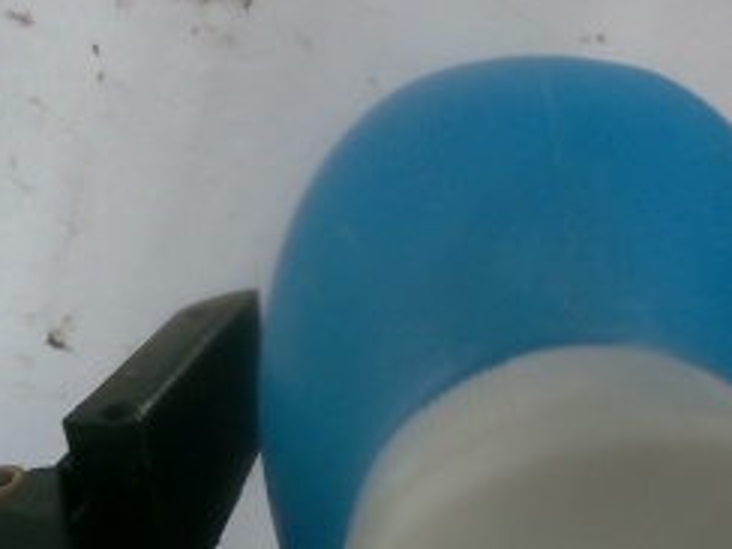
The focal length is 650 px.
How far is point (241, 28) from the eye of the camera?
0.205 metres

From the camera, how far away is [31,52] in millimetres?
213

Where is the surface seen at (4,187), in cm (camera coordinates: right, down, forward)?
(-11.6, -2.8, 22.4)

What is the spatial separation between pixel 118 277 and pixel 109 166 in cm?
3.6

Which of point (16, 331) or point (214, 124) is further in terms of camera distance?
point (16, 331)

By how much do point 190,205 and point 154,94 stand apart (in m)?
0.035

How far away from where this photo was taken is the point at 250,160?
0.699 ft

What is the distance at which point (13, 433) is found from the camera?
0.243 m

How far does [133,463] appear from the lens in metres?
0.069

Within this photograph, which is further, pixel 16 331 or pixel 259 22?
pixel 16 331

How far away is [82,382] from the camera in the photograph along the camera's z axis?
0.773 ft

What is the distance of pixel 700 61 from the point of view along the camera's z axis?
7.55 inches

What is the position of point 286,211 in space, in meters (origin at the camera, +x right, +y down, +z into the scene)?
(-0.025, -0.020, 0.215)

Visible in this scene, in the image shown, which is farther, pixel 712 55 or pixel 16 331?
pixel 16 331

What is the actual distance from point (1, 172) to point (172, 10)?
0.252 feet

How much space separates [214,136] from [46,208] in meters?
0.061

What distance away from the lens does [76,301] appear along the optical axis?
9.04 inches

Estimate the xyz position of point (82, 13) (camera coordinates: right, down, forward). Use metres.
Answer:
(-0.084, -0.078, 0.209)

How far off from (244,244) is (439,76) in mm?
143

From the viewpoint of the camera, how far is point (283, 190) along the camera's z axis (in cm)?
21.4

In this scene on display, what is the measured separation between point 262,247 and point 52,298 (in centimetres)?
7.4
